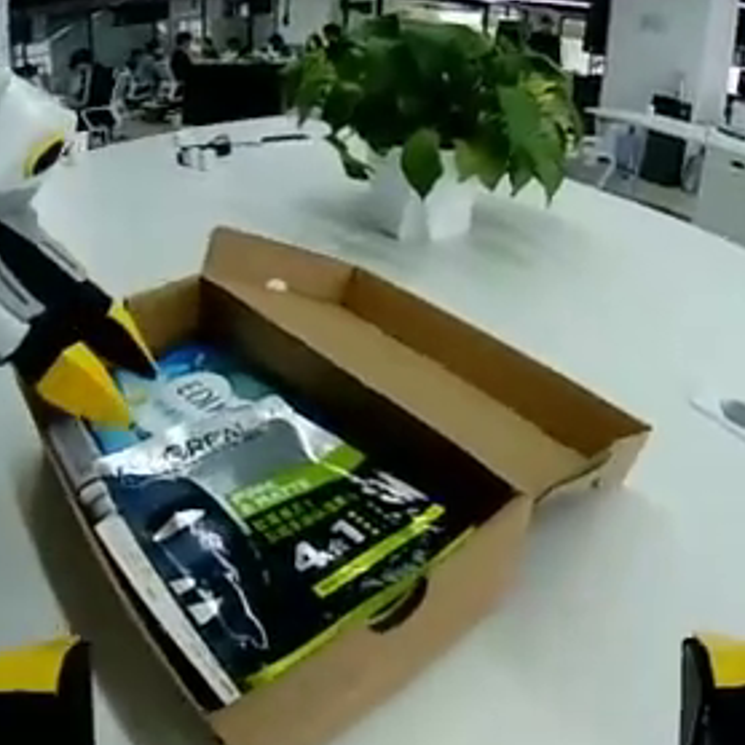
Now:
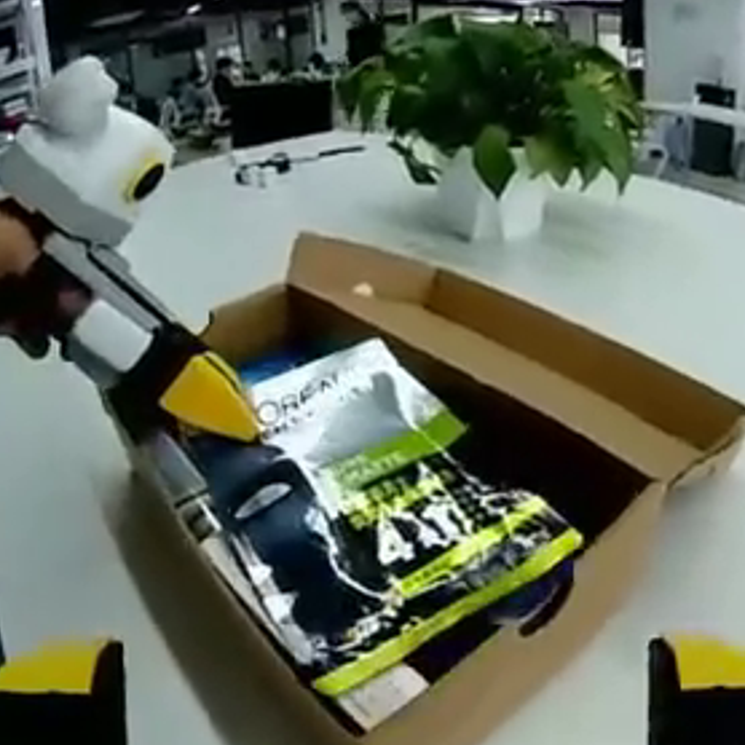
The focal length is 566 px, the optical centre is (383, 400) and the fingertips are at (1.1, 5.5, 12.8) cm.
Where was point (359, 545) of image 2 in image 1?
[250, 536]
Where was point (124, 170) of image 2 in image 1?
[18, 157]
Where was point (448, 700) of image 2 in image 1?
[305, 688]
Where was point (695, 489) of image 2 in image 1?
[576, 501]
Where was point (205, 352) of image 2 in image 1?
[77, 344]
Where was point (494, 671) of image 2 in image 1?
[356, 664]
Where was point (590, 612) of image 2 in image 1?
[457, 613]
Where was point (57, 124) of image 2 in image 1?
out of view
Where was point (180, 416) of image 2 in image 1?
[57, 403]
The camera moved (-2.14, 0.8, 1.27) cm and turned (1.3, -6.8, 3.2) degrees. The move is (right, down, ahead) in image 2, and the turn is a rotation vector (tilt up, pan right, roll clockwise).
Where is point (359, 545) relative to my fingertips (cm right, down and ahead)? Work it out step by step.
In image 1: (250, 536)
Lens distortion: too large to triangulate
Depth by eye: about 21.9 cm
Right of the camera = (x - centre x) * depth / focal length = (359 - 383) * 21.9 / 566 = -0.9 cm
Down from the camera = (y - centre y) * depth / focal length = (545 - 400) * 21.9 / 566 = 5.6 cm
Offset = (right, down, depth) - fingertips = (-0.9, 5.6, 21.9) - (1.1, 5.5, 12.8) = (-2.0, 0.1, 9.1) cm
Is that point where the fingertips would close? no
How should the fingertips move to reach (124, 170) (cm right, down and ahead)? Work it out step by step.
In image 1: (18, 157)
Lens distortion: too large to triangulate
Depth by eye: about 22.5 cm
Right of the camera: about -11.9 cm
Down from the camera: about -10.6 cm
Offset = (right, down, depth) - fingertips = (-11.9, -10.6, 22.5) - (1.1, 5.5, 12.8) = (-13.0, -16.1, 9.7) cm
Is that point where the fingertips would close? no
